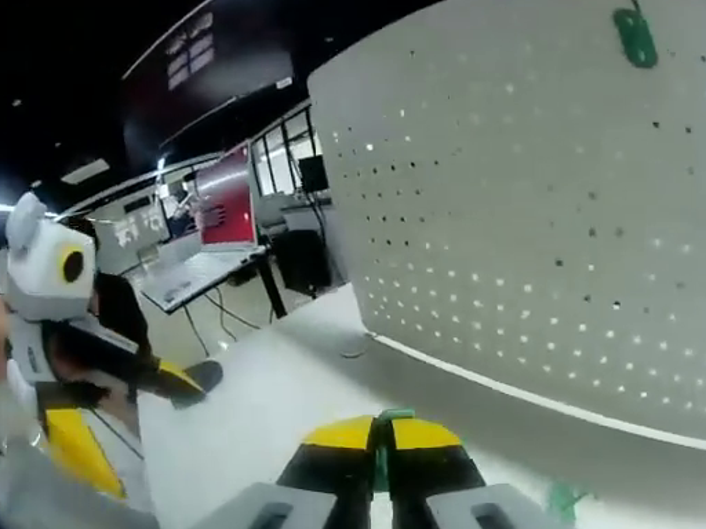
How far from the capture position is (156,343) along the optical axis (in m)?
2.386

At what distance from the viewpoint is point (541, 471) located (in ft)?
0.515

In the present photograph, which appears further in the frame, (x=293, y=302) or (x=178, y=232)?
(x=178, y=232)

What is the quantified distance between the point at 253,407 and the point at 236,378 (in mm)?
80

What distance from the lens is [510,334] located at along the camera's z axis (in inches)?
9.19

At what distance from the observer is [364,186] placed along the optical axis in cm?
31.4

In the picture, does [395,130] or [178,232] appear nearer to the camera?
[395,130]

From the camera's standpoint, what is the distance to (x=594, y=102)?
4.50 inches

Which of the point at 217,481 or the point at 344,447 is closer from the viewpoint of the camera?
the point at 344,447

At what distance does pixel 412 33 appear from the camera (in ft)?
0.625

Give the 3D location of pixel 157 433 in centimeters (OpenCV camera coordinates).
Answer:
(-27.6, 22.4, 28.4)

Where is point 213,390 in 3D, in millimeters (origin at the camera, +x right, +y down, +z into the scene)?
(-211, 182, 369)

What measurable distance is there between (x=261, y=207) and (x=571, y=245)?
15.150ft

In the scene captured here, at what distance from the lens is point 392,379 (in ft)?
1.074

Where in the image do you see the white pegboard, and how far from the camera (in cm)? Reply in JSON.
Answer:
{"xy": [581, 216], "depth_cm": 15.4}

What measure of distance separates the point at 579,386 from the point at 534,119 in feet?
0.743

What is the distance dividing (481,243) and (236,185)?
1.899 ft

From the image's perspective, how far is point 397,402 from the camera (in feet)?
0.947
